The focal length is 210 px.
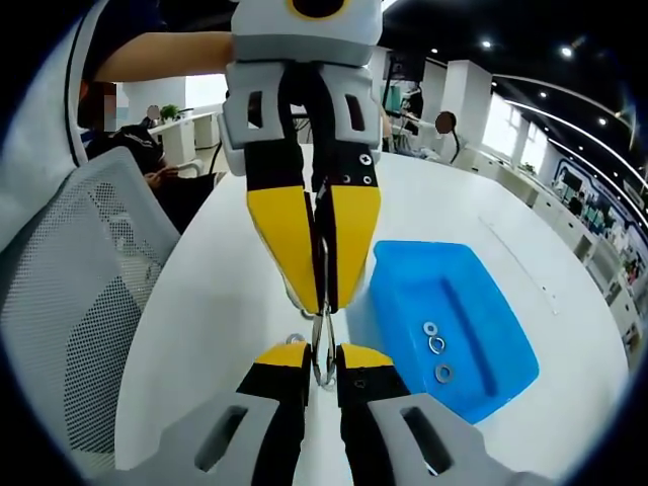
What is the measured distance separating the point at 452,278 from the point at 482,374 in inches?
4.71

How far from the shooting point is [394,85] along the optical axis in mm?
1421

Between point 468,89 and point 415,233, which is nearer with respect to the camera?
point 415,233

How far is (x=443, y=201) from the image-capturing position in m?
0.44

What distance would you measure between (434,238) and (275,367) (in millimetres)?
310

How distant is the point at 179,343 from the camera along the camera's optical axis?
140 millimetres

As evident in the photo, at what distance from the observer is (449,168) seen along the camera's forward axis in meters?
0.76

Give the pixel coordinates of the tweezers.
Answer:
(325, 339)

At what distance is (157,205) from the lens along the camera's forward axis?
0.708 ft

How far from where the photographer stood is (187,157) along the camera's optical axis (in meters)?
2.59

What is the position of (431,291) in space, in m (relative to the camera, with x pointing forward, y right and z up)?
(0.220, 0.120, -0.049)

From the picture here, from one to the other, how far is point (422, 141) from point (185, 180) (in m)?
2.26

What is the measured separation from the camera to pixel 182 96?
2.80 meters

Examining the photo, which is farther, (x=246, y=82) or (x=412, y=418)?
(x=246, y=82)

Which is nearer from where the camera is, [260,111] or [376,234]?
[260,111]

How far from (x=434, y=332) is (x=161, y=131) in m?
3.67

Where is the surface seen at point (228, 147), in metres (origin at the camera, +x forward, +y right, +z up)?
(0.075, -0.041, 0.042)

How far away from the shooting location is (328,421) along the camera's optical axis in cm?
11.4
